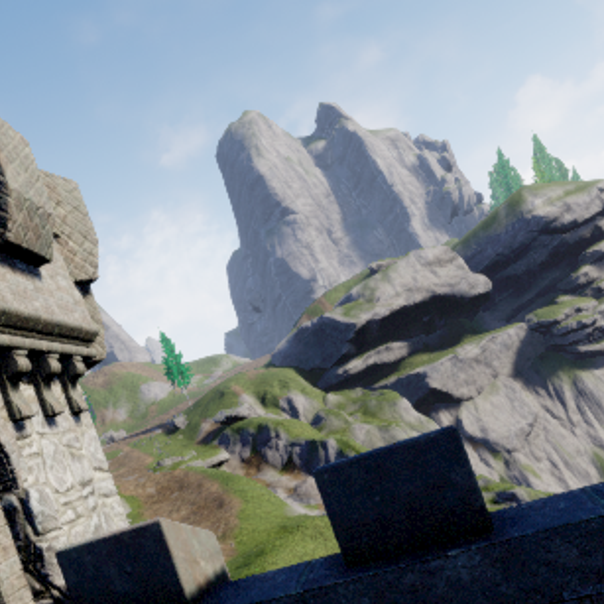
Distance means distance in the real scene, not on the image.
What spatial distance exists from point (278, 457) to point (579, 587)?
5292cm

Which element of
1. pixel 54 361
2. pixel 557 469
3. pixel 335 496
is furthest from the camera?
pixel 557 469

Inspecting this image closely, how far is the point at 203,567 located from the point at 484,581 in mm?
2962

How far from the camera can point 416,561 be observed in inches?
210

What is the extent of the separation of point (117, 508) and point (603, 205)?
85.3 m

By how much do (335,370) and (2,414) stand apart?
6878 centimetres

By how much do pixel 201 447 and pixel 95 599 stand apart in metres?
60.4

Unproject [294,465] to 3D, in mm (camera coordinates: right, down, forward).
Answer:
(-809, 14637, 54488)

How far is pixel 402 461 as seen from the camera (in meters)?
5.67

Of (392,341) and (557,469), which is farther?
(392,341)

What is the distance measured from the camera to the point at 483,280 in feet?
265

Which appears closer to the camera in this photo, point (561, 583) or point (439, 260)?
point (561, 583)

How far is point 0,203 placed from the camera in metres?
7.72

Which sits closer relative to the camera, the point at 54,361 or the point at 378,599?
the point at 378,599

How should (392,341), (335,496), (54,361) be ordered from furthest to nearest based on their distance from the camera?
(392,341), (54,361), (335,496)

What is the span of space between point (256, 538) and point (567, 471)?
152 feet

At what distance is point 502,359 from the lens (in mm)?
78396

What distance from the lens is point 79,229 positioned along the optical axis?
1079 centimetres

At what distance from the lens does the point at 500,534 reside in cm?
537

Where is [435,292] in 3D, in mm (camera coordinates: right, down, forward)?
(15552, -536, 78981)

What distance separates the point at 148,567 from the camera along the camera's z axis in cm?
601

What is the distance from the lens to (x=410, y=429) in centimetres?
6458

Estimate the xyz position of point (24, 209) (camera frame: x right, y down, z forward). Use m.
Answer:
(-3.64, -1.18, 8.11)
